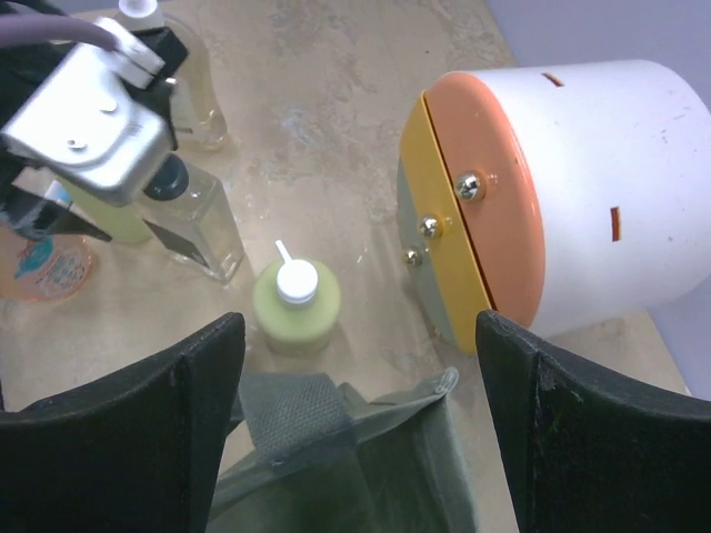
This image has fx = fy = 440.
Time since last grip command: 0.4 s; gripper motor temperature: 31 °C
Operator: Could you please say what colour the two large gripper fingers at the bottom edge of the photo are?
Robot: Black
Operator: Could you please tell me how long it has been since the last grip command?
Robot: It has been 0.4 s since the last grip command.
Operator: Which is closer to where the photo was taken from, pixel [519, 491] or the pump bottle near [296, 305]?
Robot: pixel [519, 491]
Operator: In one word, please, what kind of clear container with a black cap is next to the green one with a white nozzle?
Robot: Bottle
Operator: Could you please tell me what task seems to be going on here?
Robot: A robot seems to be handling bottles near an open bin.
